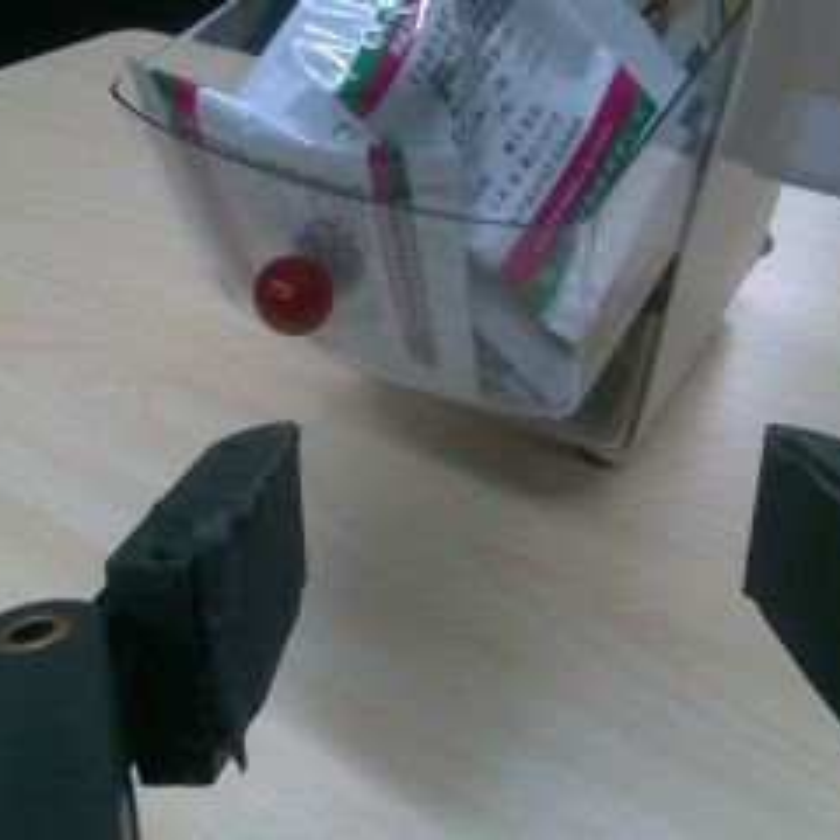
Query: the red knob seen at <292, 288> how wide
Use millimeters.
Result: 16 mm
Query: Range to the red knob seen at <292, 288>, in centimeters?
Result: 16.0 cm
